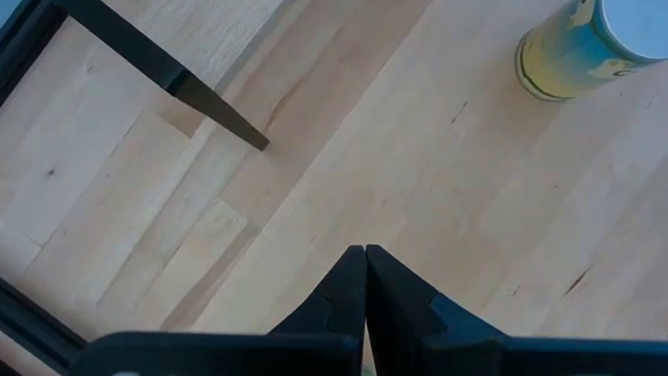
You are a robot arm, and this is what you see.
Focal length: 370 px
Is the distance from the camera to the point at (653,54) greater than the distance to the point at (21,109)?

No.

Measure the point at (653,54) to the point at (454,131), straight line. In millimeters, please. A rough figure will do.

Around 131 mm.

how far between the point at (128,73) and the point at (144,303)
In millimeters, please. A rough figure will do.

Around 195 mm.

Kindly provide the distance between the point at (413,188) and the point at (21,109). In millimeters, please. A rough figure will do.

Around 339 mm.

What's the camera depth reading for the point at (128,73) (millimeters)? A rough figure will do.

Around 310 mm.

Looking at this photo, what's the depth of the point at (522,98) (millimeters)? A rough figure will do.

Around 314 mm.

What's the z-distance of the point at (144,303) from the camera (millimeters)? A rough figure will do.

Around 304 mm.

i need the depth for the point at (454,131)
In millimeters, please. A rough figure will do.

Around 313 mm.

